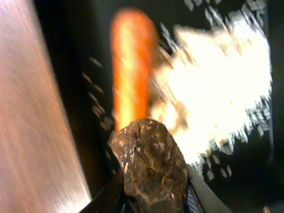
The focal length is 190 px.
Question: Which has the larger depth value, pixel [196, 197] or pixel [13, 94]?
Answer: pixel [13, 94]

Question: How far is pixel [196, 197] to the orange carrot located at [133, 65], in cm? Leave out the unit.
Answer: 11.5

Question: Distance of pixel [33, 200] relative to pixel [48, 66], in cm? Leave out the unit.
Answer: 13.0

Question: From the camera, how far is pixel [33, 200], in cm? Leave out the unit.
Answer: 19.4

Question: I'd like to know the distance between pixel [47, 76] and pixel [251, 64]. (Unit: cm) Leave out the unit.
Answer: 18.2

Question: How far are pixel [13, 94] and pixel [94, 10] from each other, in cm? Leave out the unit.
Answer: 9.9

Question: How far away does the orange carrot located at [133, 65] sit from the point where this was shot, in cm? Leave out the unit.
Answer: 15.5

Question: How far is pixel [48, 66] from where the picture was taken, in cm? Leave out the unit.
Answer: 16.9

